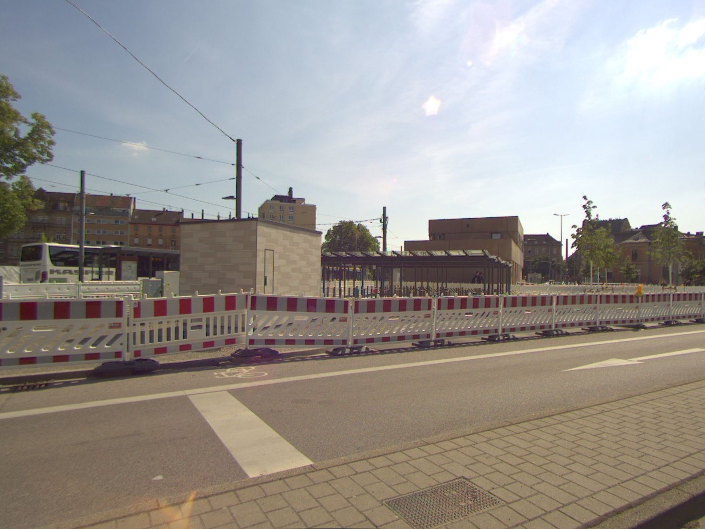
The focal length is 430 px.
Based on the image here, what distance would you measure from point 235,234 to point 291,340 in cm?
444

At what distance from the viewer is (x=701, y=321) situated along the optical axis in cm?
1460

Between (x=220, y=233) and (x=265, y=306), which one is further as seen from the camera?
(x=220, y=233)

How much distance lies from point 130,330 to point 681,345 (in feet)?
42.6

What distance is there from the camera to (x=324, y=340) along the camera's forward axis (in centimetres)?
856

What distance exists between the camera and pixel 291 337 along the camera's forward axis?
8.24 metres

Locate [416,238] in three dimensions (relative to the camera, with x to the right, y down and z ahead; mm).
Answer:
(5642, -2246, 39075)

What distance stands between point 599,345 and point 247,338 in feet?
23.7

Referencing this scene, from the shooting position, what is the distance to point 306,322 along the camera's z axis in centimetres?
1382

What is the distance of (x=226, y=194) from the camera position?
18731 mm

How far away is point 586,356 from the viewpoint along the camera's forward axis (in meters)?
7.92

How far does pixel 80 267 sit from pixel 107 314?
79.6ft

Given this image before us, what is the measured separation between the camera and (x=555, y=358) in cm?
772

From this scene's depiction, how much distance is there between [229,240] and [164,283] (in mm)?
3883

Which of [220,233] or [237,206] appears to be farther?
[237,206]

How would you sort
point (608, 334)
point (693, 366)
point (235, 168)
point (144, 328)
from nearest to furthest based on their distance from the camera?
point (693, 366)
point (608, 334)
point (144, 328)
point (235, 168)

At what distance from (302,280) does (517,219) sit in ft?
137

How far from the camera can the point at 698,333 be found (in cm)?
1141

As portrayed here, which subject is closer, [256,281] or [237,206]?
[256,281]

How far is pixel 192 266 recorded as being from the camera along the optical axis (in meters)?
12.1

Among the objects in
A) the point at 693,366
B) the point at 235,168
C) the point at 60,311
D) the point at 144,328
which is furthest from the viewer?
the point at 235,168

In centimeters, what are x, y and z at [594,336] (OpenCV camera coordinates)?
(579, 167, 1063)

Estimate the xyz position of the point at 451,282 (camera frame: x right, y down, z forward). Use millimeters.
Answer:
(7734, 1392, 34459)
